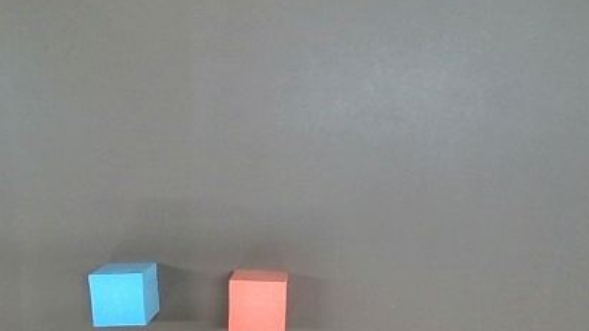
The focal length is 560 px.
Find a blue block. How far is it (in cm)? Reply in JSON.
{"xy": [122, 288], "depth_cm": 60.2}
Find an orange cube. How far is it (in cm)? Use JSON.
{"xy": [258, 292], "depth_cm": 60.6}
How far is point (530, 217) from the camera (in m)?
0.649
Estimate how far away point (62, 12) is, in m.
0.618
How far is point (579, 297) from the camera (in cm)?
66.3
